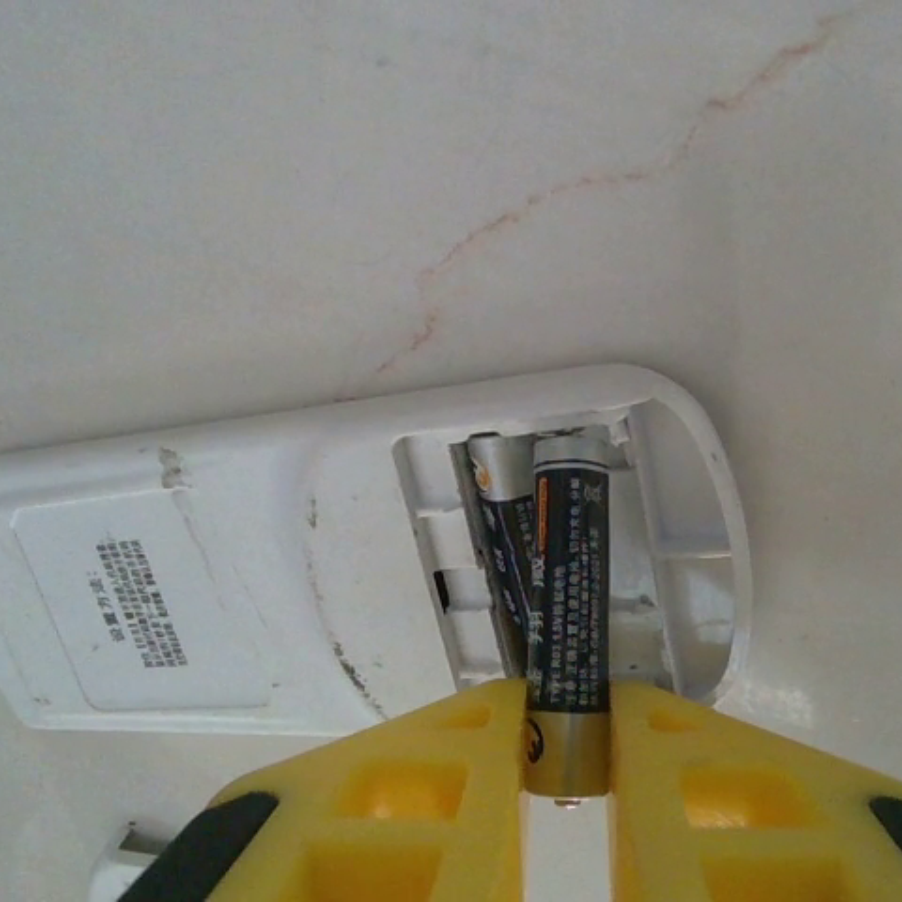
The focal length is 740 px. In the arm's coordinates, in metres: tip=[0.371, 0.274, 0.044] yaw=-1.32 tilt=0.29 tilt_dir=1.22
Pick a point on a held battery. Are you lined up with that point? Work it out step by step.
Held battery: at (568, 602)
Spot straight below the gripper: (570, 714)
Gap right in the picture: about 0.000 m
Gap up in the picture: about 0.016 m
Picture right, in the arm's axes = (cos(yaw), sin(yaw)) = (cos(-1.32), sin(-1.32)) = (0.248, -0.969)
Picture up, in the arm's axes = (-sin(yaw), cos(yaw)) = (0.969, 0.248)
Move = gap right * picture right + gap up * picture up = 0.000 * (0.248, -0.969) + 0.016 * (0.969, 0.248) = (0.016, 0.004) m
Goal = tip + move = (0.371, 0.274) + (0.016, 0.004) = (0.387, 0.278) m
Length of the move = sqrt(0.016^2 + 0.004^2) = 0.016 m
Lined up (within 0.02 m)? 0.016 < 0.02, so yes
